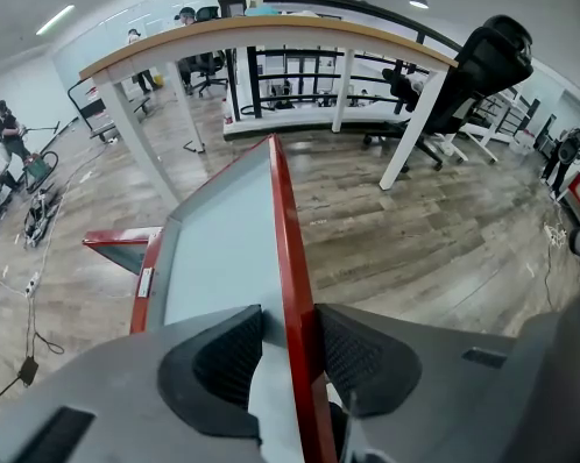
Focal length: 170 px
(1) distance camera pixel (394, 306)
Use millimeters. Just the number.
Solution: 656
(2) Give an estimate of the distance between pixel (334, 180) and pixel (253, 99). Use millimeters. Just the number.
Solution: 894
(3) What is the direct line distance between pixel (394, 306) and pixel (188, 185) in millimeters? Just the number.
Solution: 1275
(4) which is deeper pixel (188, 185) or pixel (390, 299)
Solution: pixel (188, 185)
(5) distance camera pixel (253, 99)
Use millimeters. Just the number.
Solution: 1123
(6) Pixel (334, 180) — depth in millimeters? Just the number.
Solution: 1023
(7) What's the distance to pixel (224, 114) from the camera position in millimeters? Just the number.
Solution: 1100
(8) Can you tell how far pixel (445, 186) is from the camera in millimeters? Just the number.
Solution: 1055
